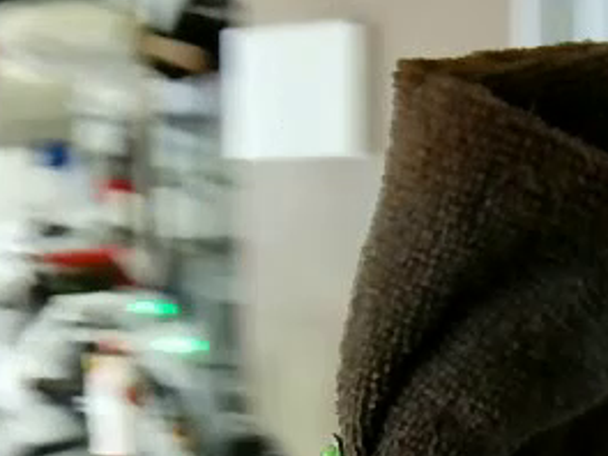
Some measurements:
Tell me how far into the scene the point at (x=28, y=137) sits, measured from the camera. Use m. Roughly 5.56 metres
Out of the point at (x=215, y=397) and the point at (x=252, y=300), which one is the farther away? The point at (x=215, y=397)
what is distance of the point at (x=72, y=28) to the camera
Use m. Roughly 2.57 metres
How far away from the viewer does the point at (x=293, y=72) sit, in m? Roughly 0.68 metres
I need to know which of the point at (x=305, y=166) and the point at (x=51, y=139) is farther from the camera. The point at (x=51, y=139)
